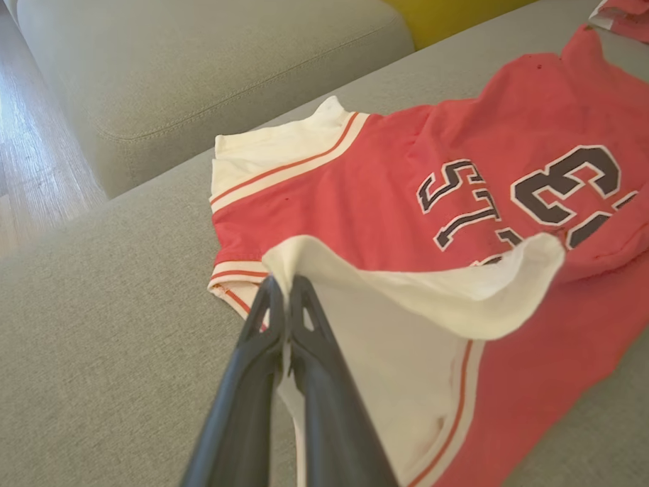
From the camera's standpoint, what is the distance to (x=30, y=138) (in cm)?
103.7

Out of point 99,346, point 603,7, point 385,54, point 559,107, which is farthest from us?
point 385,54

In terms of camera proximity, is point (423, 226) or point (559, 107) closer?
point (423, 226)

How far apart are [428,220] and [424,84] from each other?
0.654ft

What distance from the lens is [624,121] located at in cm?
28.9

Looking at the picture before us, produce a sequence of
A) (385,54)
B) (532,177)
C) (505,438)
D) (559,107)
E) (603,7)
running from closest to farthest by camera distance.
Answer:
(505,438)
(532,177)
(559,107)
(603,7)
(385,54)

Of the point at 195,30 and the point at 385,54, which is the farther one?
the point at 385,54

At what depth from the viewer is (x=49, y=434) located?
17.5cm

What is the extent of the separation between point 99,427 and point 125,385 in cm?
2.5

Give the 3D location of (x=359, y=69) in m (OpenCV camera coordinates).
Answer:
(0.054, -0.274, 0.563)

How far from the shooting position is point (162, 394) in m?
0.18

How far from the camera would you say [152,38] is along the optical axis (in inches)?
20.81

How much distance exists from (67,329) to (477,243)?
27.5cm

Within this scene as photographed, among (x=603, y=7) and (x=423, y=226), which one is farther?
(x=603, y=7)

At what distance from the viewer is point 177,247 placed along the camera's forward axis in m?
0.25

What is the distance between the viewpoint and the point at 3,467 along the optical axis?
16.6 cm

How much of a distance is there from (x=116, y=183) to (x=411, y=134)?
39.3 cm

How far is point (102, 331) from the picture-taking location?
8.37 inches

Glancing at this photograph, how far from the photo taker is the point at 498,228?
23.3 centimetres

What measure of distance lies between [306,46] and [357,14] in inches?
5.05

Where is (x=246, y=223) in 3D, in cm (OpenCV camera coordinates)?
(-5.7, -1.4, 25.1)

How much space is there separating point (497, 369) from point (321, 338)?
13.8 centimetres

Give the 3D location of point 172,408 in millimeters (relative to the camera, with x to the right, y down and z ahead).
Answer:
(-85, 92, 180)
